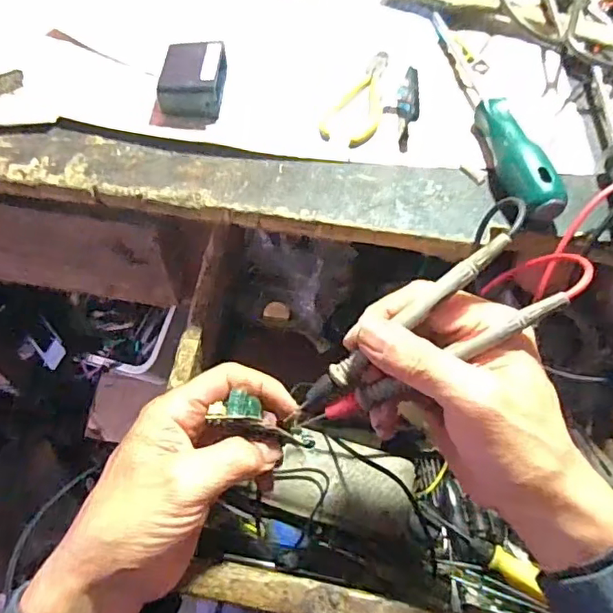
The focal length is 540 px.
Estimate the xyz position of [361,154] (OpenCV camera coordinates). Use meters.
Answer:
(0.036, -0.102, 0.355)

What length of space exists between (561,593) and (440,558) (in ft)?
0.464

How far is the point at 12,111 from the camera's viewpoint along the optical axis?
363mm

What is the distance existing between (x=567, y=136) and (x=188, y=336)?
0.292 metres

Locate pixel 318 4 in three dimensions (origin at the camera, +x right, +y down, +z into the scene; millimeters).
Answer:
(10, -253, 429)

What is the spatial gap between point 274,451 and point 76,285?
309 millimetres

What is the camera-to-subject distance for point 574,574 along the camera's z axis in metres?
0.279

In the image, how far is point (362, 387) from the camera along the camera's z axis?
0.947 ft

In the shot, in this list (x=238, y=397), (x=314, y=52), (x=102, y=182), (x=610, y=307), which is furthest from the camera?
(x=610, y=307)

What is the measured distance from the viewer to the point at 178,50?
14.08 inches

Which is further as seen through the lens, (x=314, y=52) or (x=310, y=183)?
(x=314, y=52)

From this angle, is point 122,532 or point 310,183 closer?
point 122,532

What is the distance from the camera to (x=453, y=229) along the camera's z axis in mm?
331

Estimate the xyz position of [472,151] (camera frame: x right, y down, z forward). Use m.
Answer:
(0.108, -0.103, 0.358)

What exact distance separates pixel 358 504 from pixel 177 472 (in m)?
0.171

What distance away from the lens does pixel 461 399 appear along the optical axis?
0.853 feet

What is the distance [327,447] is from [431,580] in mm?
114

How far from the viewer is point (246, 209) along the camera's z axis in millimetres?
331

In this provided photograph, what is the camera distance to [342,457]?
0.414 m

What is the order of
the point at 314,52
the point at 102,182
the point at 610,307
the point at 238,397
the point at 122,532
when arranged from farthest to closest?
the point at 610,307 → the point at 314,52 → the point at 102,182 → the point at 238,397 → the point at 122,532

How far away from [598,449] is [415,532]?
5.58 inches

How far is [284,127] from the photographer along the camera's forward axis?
36.4 cm

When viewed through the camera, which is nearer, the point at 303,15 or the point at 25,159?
the point at 25,159
